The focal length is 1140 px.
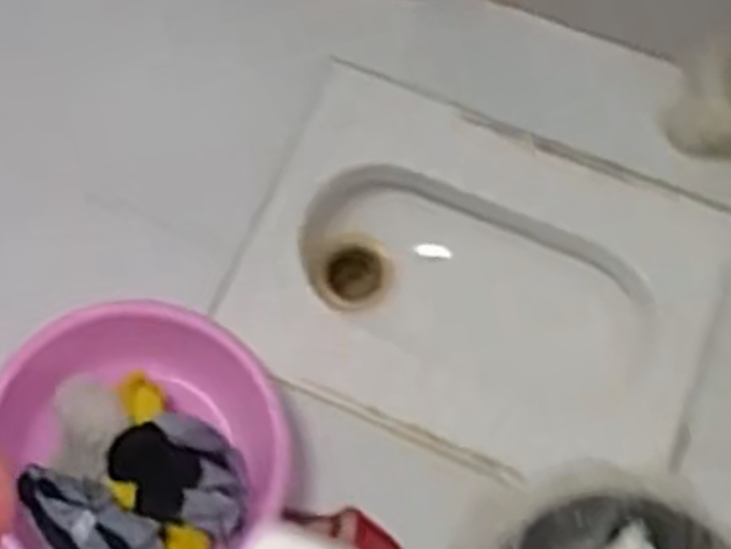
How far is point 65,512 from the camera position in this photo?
1.192 m

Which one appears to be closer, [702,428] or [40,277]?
[702,428]

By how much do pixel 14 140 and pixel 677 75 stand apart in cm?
98.4

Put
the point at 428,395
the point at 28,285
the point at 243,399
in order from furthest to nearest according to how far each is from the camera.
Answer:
the point at 28,285 → the point at 428,395 → the point at 243,399

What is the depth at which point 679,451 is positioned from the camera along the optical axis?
1453 mm

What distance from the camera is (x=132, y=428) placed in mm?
1221

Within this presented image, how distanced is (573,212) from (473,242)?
131mm

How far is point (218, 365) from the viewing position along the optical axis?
126.4cm

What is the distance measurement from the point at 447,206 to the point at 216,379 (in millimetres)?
430

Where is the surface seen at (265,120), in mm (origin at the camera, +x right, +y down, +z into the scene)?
(-153, -236, 1738)

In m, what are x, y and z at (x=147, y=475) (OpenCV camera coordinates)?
(-0.236, 0.218, 1.226)

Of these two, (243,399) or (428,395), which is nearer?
(243,399)

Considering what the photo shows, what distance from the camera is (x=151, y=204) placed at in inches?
71.47

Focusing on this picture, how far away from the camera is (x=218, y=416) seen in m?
1.239

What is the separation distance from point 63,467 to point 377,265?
0.537 metres

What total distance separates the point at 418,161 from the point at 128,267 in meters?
0.566

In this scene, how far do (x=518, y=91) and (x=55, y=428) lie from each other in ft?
2.478

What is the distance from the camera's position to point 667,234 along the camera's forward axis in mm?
1508

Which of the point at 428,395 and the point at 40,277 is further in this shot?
the point at 40,277

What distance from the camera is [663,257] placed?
1.508 m

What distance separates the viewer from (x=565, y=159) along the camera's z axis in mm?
1528

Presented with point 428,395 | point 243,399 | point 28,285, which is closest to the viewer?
point 243,399

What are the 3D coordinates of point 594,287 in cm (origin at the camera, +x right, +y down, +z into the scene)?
(28.9, 1.5, 151.9)
